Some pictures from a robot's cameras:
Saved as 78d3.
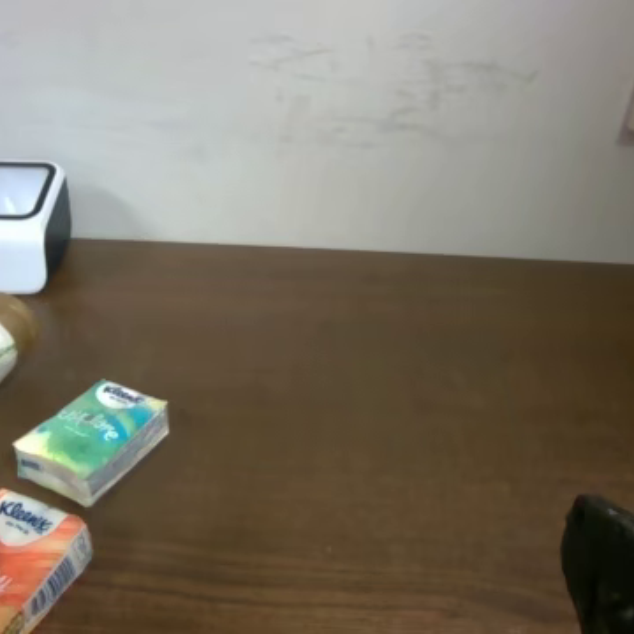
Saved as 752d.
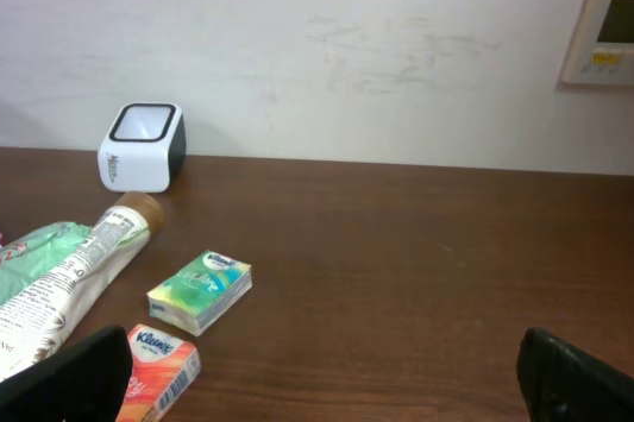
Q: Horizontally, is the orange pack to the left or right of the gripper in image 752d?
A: Left
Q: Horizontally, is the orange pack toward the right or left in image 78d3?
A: Left
